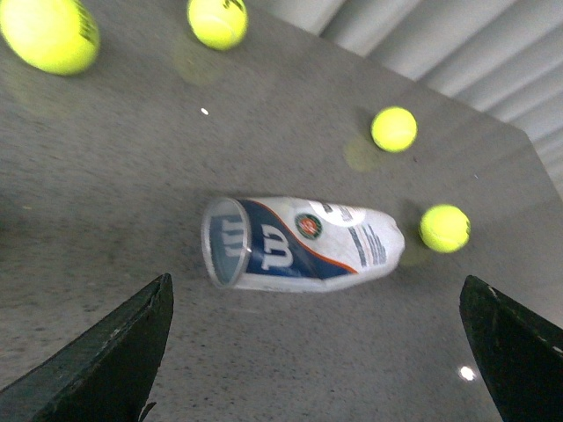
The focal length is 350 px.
Query: In the gripper's frame of reference, is the ball @ (x=217, y=21) up or down from the jaws' axis, and how much?
a: down by 2.5 inches
b: up by 2.5 inches
Result: b
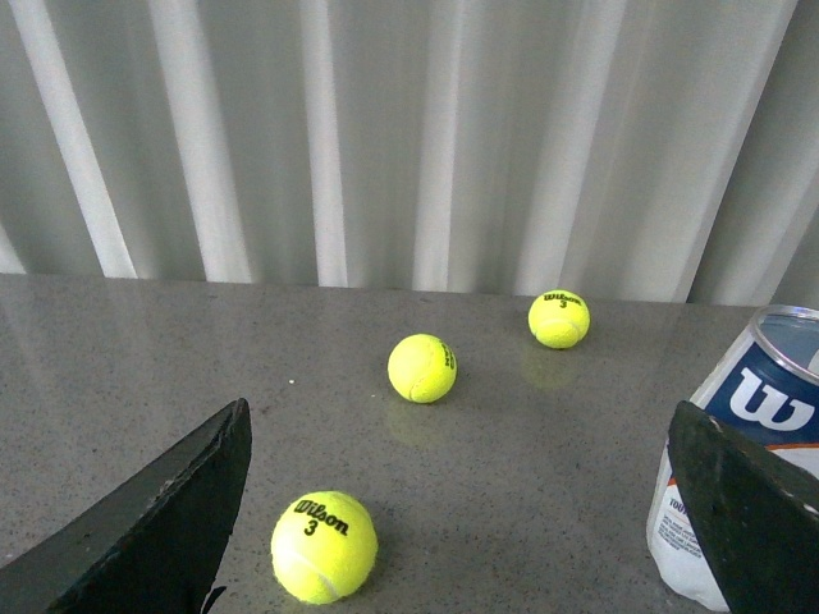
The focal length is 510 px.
Query: In the gripper's frame of reference, is the ball @ (x=323, y=543) up or down from the jaws' axis, and how much?
a: up by 7.9 inches
b: down by 7.9 inches
Result: b
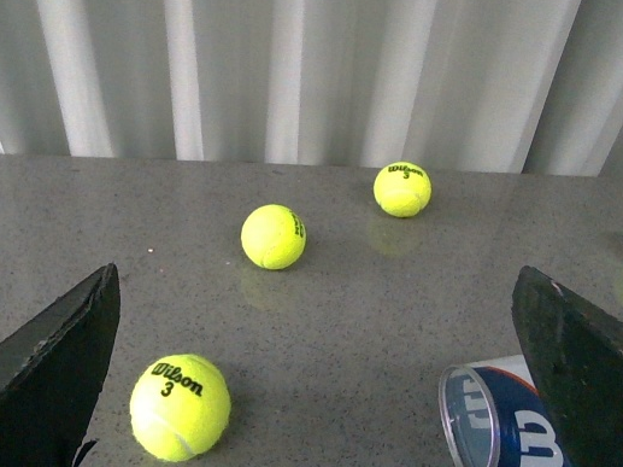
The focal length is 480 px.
Query: In the gripper's frame of reference, is the can @ (x=481, y=421) up or down from the jaws' axis, and how much?
a: down by 8.2 inches
b: up by 8.2 inches
Result: a
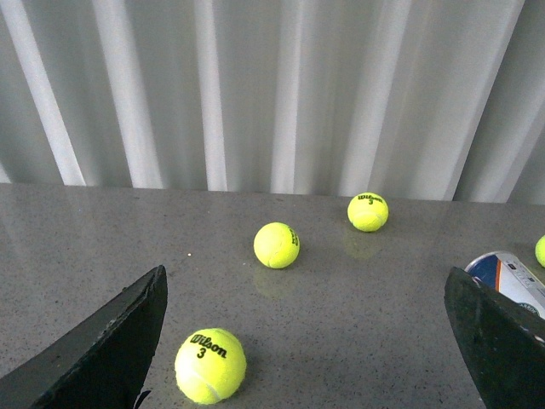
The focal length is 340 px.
Query: In the gripper's frame of reference, is the ball @ (x=210, y=360) up or down from the jaws' axis, and how much?
a: up by 7.9 inches
b: down by 7.9 inches
Result: b
